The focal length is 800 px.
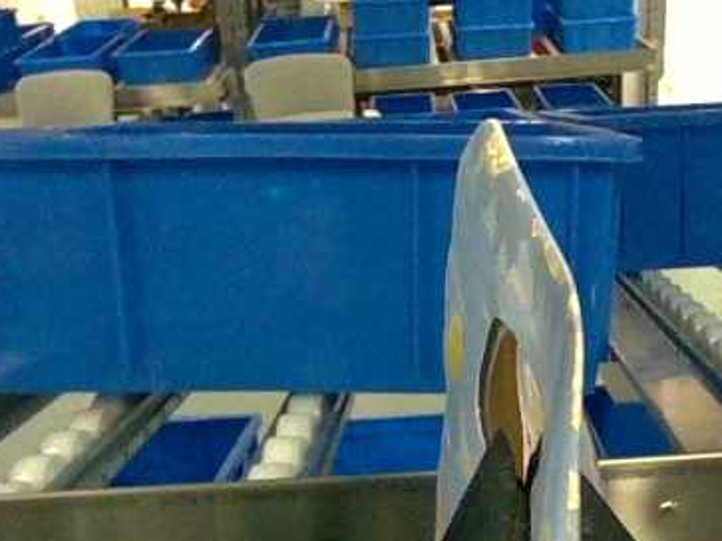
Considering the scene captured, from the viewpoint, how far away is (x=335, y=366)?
537 mm

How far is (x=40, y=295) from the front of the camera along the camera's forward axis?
0.560 meters

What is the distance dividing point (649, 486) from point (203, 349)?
0.306 metres

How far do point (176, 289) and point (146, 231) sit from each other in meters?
0.043

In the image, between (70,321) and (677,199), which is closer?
(70,321)

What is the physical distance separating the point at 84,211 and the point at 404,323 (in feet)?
0.713

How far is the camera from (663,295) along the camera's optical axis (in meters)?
0.767

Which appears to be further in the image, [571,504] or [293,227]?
[293,227]

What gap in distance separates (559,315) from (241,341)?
473 millimetres

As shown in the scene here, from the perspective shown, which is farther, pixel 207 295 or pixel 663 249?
pixel 663 249

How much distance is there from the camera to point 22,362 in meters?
0.570

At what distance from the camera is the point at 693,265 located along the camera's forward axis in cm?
80.2

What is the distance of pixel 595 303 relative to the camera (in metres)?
0.512

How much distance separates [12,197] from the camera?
539 millimetres

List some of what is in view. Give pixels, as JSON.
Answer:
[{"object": "gift bag", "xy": [506, 313]}]

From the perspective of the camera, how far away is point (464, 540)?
7.5 centimetres

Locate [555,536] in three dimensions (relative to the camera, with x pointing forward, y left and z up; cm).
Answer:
(7.6, -1.9, -2.6)

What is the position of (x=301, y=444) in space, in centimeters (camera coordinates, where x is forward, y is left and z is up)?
(50.2, 3.6, -10.8)
